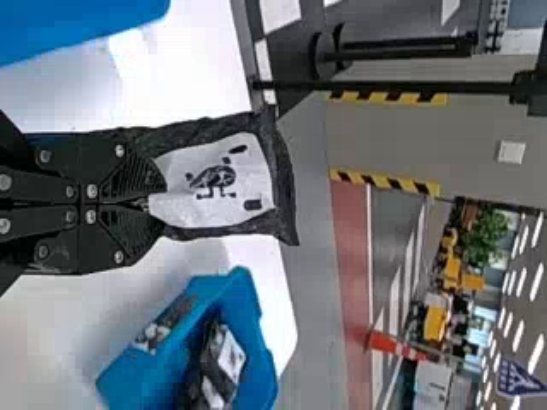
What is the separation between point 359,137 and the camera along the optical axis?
2528 mm

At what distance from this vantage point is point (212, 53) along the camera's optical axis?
18.92 inches

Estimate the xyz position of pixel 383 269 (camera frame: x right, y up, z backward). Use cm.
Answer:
(154.6, -90.0, -515.4)

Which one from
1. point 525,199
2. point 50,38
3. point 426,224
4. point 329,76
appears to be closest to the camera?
point 50,38

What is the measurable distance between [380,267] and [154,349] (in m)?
4.85

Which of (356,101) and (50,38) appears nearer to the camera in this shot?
(50,38)

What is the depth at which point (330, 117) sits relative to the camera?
256.0 centimetres

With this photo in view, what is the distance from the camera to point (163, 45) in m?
0.41

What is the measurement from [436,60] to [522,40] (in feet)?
32.96

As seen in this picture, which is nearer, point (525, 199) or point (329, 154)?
point (525, 199)

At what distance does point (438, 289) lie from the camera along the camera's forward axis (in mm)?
9465

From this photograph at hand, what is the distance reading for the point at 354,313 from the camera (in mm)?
4258

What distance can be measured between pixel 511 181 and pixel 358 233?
1830 mm

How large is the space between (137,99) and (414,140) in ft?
7.31

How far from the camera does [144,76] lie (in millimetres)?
399

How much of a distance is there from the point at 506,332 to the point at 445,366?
7.216ft

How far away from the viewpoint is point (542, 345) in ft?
21.69

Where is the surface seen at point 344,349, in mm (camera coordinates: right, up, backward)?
(798, -1625, -4134)

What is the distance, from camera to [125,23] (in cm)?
29.3

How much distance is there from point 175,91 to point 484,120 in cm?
211.9

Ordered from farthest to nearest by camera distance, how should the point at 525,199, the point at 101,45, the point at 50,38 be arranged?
1. the point at 525,199
2. the point at 101,45
3. the point at 50,38

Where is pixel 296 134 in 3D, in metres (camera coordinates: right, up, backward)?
(0.145, 0.444, -2.311)

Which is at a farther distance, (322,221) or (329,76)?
(322,221)
